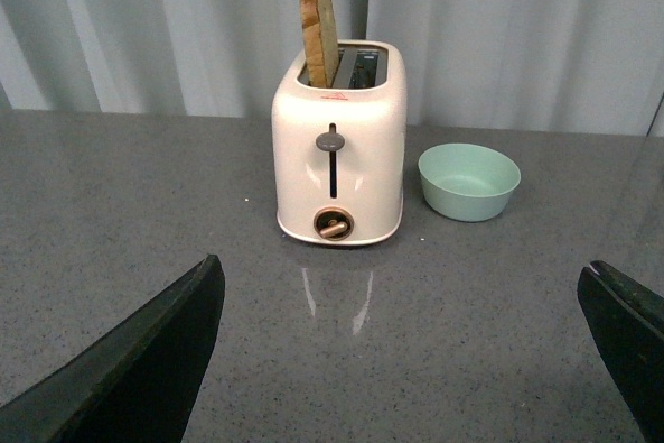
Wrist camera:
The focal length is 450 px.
How far left/right must the TCP travel to sit in line with the toaster in centimetres?
left: 2.4

Along the gripper's pointing direction, would the toaster lie beyond a 60 cm advance? Answer yes or no.
no

